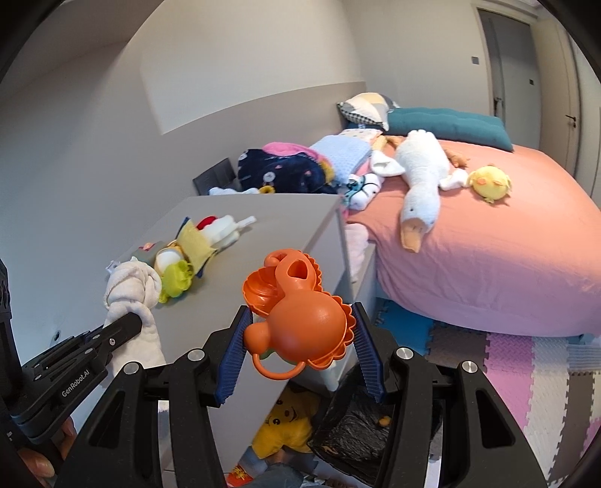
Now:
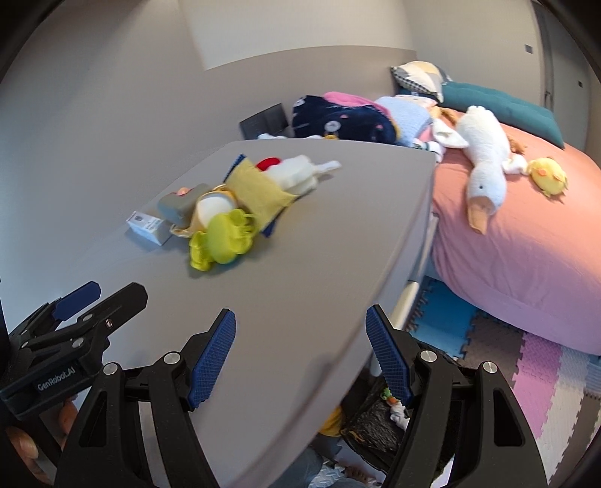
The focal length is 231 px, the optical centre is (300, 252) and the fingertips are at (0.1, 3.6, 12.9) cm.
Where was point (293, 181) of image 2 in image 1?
[219, 237]
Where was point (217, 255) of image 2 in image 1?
[170, 292]
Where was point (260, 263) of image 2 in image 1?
[198, 295]
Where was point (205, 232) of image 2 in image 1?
[162, 276]
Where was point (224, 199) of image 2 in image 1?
[174, 253]
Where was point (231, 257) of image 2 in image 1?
[179, 293]
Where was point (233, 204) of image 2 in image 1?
[181, 256]
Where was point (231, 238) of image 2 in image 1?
[178, 280]
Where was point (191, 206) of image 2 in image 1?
[153, 259]
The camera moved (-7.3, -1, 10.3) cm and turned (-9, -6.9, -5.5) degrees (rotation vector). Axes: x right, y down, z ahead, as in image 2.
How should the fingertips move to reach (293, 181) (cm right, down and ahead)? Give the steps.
Same point in image 1: (219, 237)
Lens distortion: too large to triangulate
Estimated depth ≈ 25.5 cm
Right of the camera ≈ -0.8 cm
Down from the camera ≈ -8.1 cm
From the fingertips = (right, down, depth) − fingertips = (-0.8, -8.1, 25.5) − (0.1, 3.6, 12.9) = (-0.9, -11.7, 12.6) cm
Between the fingers? no
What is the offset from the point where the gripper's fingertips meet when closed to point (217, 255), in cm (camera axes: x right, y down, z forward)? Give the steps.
Same point in image 1: (170, 292)
Lens distortion: too large to triangulate
Estimated depth ≈ 21.1 cm
Right of the camera ≈ -8.0 cm
Down from the camera ≈ 0.3 cm
From the fingertips = (right, down, depth) − fingertips = (-8.0, 0.3, 21.1) − (0.1, 3.6, 12.9) = (-8.1, -3.3, 8.2) cm
Between the fingers? no
